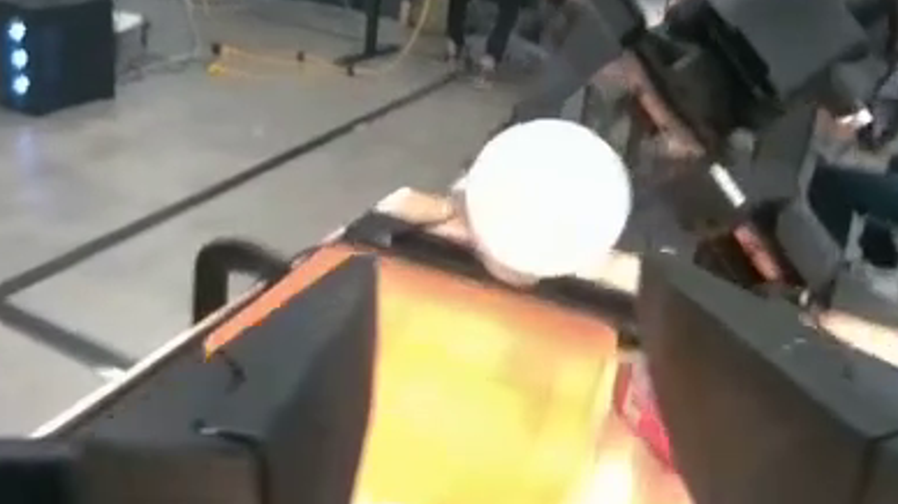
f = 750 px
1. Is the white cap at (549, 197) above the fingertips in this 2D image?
Yes
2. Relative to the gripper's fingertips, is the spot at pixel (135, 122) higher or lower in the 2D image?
Higher
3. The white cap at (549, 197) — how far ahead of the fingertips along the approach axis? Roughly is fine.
Around 11 cm
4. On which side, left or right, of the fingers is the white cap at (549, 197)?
Right
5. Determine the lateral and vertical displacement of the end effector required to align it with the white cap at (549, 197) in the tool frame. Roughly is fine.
Right: 2 cm and down: 3 cm
